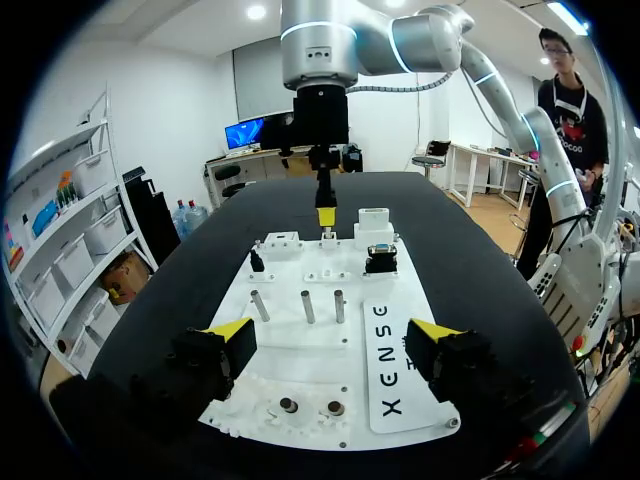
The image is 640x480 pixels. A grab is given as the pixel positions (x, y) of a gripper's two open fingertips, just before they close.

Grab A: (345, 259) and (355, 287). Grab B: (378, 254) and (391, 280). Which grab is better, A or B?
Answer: B

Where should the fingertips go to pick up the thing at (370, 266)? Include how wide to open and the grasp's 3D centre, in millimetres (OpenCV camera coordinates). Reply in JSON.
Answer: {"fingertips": [[347, 264], [414, 269]], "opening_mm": 85, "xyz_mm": [64, 28, 256]}

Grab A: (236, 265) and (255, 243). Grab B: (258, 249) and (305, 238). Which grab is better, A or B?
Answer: B

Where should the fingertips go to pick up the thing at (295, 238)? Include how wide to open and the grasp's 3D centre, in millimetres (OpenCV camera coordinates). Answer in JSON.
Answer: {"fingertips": [[264, 259], [301, 234]], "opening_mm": 87, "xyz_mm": [-75, 3, 341]}

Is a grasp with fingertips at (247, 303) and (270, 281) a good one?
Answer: No

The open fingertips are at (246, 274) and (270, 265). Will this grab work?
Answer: Yes

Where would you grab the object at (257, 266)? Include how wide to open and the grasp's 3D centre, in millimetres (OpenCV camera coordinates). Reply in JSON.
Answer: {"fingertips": [[242, 281], [273, 260]], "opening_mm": 58, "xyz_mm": [-96, 36, 273]}

